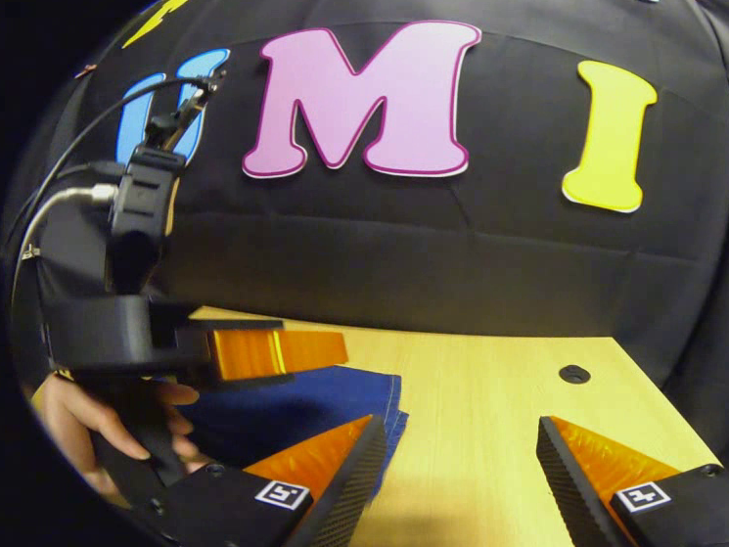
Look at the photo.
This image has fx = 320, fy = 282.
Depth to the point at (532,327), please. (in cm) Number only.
52.2
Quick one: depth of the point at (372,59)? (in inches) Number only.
14.9
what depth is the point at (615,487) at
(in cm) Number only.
5.2
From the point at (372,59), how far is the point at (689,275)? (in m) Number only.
0.754
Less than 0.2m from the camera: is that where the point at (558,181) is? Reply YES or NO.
NO
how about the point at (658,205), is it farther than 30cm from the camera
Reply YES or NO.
YES
